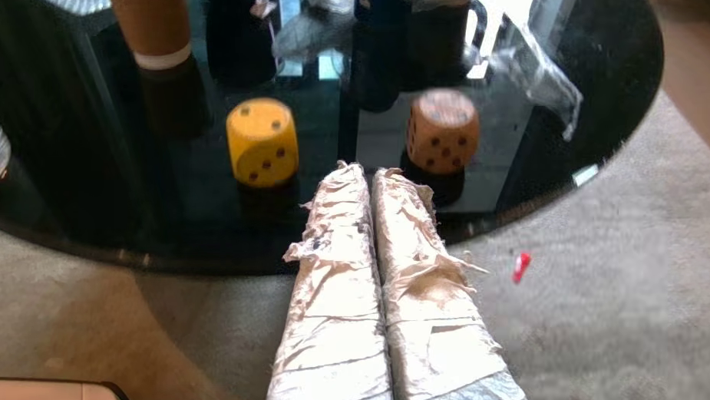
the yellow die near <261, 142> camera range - 36 cm
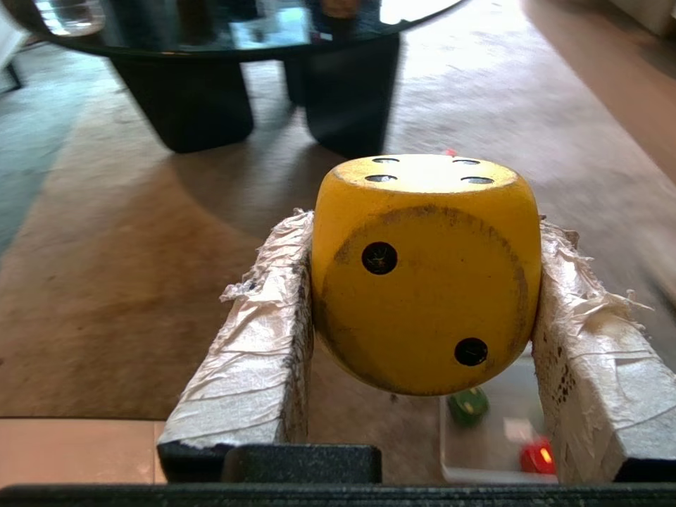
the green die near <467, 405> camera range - 68 cm
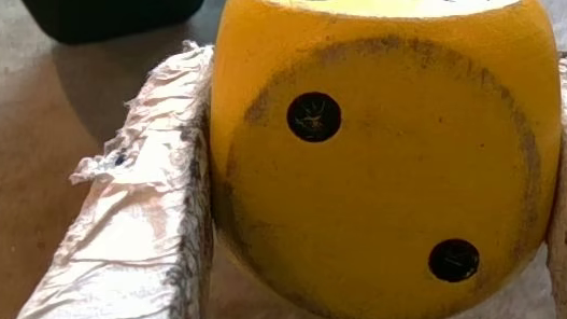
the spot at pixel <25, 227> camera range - 85 cm
